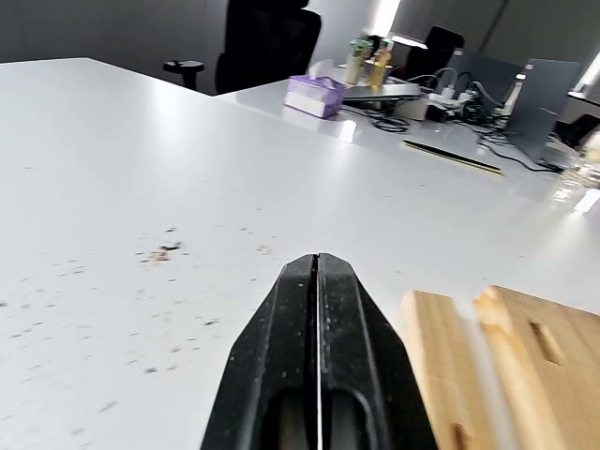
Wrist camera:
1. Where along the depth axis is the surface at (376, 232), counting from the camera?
It's roughly 29.8 cm from the lens.
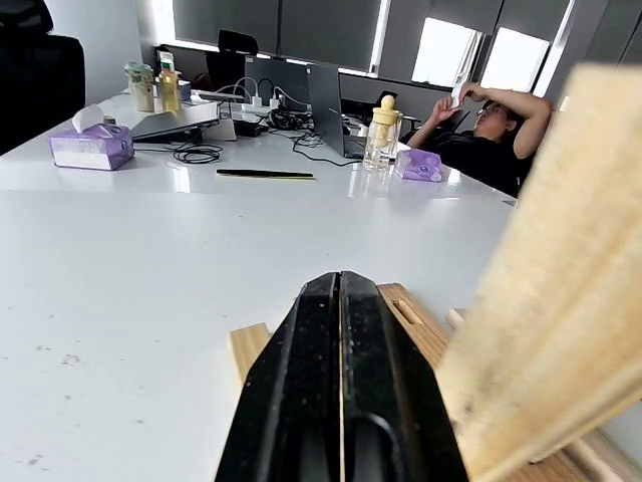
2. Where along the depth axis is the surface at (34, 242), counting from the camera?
It's roughly 36.0 cm from the lens.
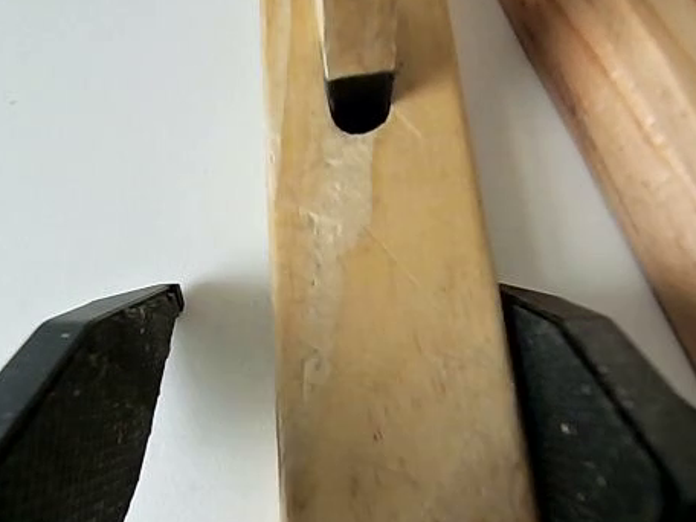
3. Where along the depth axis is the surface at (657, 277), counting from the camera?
It's roughly 9.5 cm from the lens.
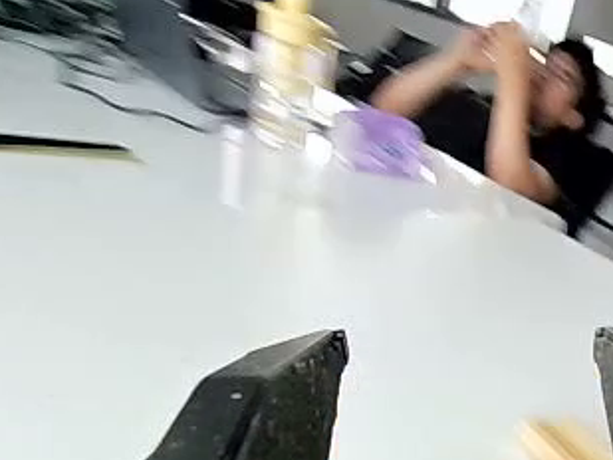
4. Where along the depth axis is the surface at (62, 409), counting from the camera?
It's roughly 30.1 cm from the lens.
